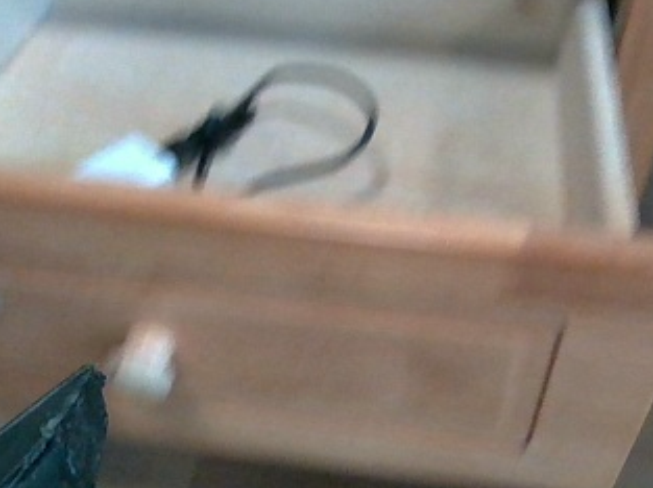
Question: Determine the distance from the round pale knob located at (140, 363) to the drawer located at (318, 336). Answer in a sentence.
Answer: The 3D distance between the round pale knob located at (140, 363) and the drawer located at (318, 336) comes to 6.4 cm.

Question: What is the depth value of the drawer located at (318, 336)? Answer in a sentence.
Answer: The drawer located at (318, 336) appears at a camera distance of 29.4 cm.

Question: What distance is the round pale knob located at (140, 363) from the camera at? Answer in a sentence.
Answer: The round pale knob located at (140, 363) lies at roughly 30.0 cm from the camera.

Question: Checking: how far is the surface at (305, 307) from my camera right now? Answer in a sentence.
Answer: The distance from the camera to the surface at (305, 307) is 28.4 cm.

